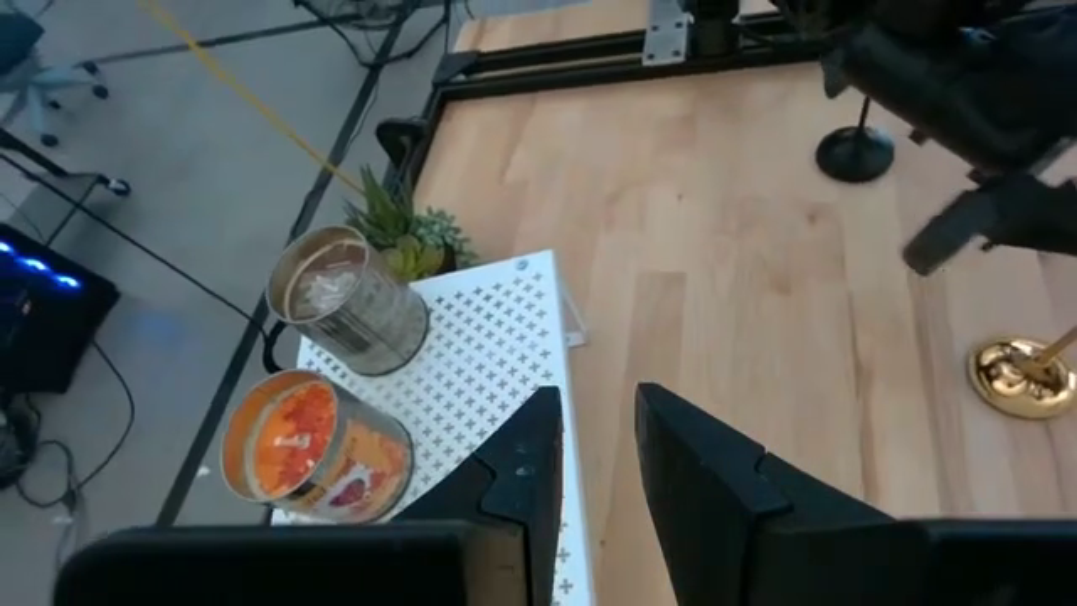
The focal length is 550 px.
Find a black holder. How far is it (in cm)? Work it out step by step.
Position in the image: (857, 155)
Edge pixels: (841, 129), (882, 174)
Apparent size = √((882 - 841)² + (174 - 129)²) = 61 px
Physical size ≈ 6.2 cm
Depth = focal length × physical size / apparent size = 550 × 6.2 / 61 = 55.9 cm
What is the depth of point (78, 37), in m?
3.482
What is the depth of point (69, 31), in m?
3.548
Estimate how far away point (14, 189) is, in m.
2.508
